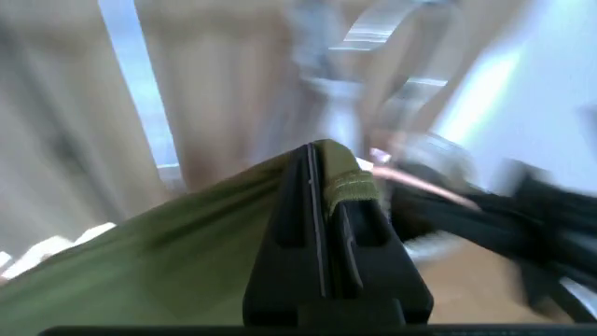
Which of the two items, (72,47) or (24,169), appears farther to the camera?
(24,169)

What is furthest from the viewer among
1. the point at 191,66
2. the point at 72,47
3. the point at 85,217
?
the point at 85,217

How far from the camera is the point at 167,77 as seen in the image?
29.45 inches

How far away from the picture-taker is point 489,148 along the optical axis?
1494mm

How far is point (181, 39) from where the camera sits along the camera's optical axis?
2.255ft

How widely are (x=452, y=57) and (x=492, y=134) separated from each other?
0.553 metres

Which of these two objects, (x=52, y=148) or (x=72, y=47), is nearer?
(x=72, y=47)

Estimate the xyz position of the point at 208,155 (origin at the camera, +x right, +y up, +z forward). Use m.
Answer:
(-0.295, 0.042, 1.018)

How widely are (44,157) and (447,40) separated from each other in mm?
1267

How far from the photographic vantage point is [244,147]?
105.9 cm

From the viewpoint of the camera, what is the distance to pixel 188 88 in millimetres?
793

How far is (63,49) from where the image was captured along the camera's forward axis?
61.2 cm

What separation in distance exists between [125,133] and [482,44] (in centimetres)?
124.2

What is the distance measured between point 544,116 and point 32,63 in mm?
1700

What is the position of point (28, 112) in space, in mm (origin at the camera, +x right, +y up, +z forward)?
(-600, 124, 679)

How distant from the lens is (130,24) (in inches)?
24.26

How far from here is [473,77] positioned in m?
1.264

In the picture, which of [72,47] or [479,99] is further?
[479,99]

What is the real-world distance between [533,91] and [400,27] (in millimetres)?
751

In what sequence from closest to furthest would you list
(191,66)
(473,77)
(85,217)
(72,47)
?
1. (72,47)
2. (191,66)
3. (85,217)
4. (473,77)

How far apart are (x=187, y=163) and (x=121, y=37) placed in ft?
1.524

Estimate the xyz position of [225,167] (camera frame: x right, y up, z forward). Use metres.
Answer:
(-0.259, 0.002, 1.108)

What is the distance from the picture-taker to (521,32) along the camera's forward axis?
3.759 feet
